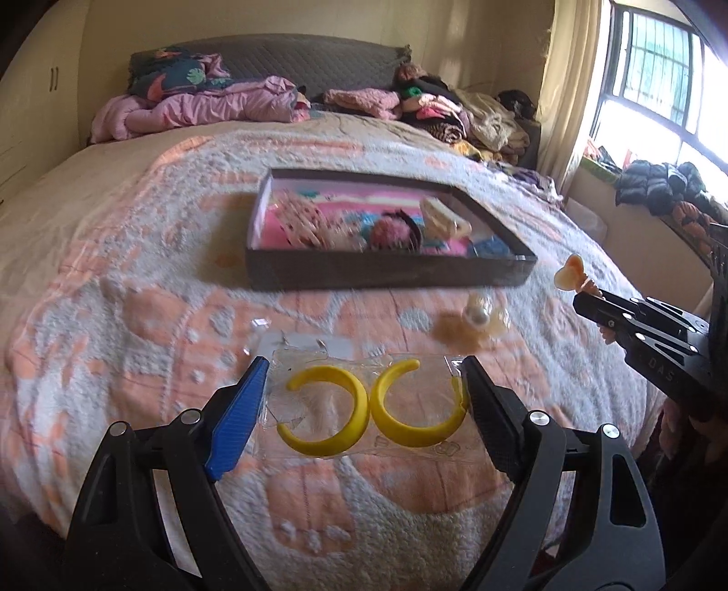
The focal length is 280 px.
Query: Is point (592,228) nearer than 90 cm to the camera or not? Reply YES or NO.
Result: NO.
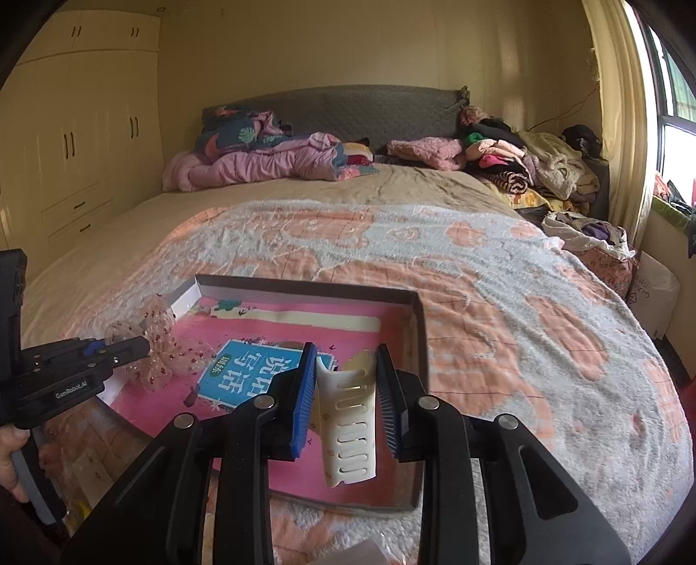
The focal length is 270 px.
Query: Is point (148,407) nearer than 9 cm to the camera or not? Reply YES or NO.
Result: NO.
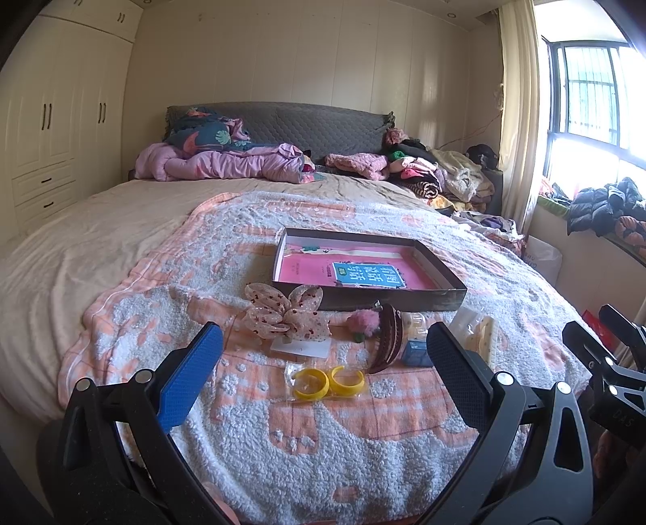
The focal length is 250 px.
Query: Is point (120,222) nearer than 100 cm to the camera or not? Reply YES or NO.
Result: YES.
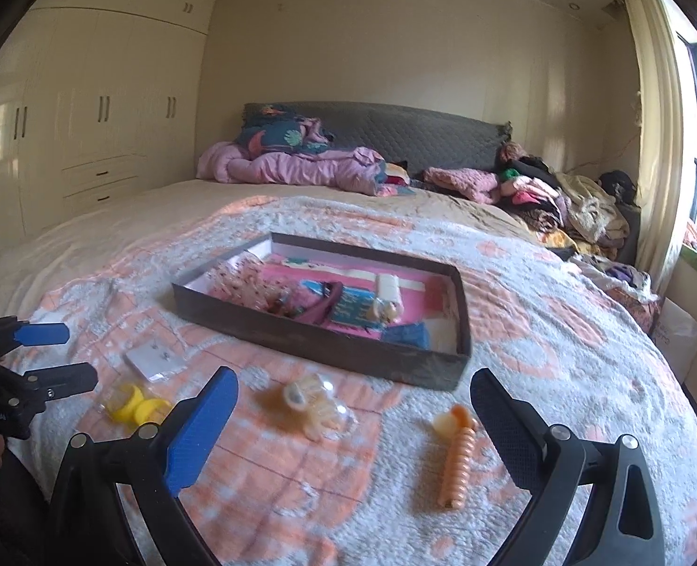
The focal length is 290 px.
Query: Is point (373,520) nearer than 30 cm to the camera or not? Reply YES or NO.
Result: YES.
